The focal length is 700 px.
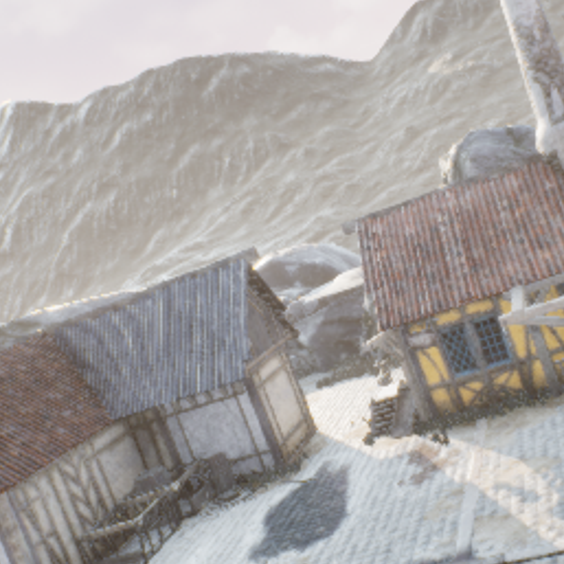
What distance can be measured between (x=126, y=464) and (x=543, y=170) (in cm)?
1407

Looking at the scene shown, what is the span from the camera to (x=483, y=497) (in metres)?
13.3

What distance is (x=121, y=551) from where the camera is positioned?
18079mm

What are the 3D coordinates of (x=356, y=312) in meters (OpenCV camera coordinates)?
(3.52, 1.42, 31.90)

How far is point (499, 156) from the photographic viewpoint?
1003 inches

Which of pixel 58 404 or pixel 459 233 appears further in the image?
pixel 58 404

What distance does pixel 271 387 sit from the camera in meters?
20.6

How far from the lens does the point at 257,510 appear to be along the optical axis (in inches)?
689

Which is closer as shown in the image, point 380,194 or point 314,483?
point 314,483

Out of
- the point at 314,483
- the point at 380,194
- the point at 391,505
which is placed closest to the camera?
the point at 391,505

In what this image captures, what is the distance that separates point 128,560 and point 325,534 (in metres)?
5.30

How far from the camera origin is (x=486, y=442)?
15909 millimetres

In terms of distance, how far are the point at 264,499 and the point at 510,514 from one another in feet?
24.7

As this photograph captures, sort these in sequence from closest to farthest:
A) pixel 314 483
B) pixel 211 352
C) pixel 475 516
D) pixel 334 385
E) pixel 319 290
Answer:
pixel 475 516
pixel 314 483
pixel 211 352
pixel 334 385
pixel 319 290

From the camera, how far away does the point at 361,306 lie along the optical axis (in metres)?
32.0

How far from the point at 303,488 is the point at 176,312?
651cm

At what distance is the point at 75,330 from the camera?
2281 centimetres

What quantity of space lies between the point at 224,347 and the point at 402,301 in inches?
199

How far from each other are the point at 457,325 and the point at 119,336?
402 inches

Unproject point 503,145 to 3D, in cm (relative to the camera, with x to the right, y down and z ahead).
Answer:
(851, -517, 2603)

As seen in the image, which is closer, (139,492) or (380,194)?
(139,492)

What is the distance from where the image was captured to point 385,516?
46.6ft

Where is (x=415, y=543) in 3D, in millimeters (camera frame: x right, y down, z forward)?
(2462, 4727, 12591)
